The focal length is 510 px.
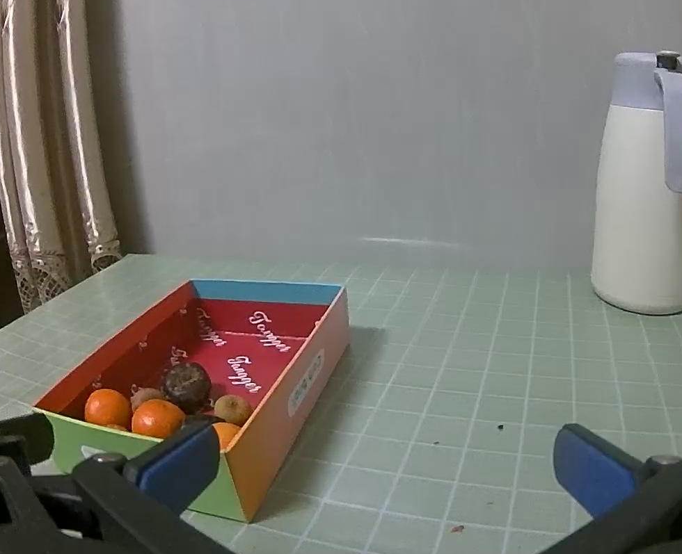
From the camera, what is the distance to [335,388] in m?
0.416

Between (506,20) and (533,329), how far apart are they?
37.0 cm

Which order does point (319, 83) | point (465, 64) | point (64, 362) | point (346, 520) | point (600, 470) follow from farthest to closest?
point (319, 83), point (465, 64), point (64, 362), point (346, 520), point (600, 470)

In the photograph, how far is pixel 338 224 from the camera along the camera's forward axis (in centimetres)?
73.1

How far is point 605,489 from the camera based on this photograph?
0.307 ft

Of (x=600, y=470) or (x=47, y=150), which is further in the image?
(x=47, y=150)

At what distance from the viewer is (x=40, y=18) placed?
70.1cm

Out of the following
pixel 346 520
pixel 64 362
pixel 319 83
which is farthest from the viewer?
pixel 319 83

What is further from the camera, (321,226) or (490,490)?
(321,226)

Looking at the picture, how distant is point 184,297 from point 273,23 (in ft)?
1.370

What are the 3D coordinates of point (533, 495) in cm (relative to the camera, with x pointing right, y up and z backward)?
(11.4, -13.1, -27.6)

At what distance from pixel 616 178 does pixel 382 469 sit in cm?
35.8

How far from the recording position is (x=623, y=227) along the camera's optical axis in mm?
459

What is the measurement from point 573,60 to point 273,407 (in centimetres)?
51.0

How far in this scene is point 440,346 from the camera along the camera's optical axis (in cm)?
46.6

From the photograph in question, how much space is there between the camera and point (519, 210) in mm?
620

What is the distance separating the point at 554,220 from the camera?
23.79 inches

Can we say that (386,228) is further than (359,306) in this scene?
Yes

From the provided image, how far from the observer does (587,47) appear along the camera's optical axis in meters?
0.518

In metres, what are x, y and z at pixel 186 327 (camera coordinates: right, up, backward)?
(-0.155, -0.049, -0.503)

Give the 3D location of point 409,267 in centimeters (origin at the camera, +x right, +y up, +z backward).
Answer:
(8.8, 1.3, -66.4)

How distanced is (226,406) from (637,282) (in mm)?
403

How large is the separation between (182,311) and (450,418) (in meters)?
0.282
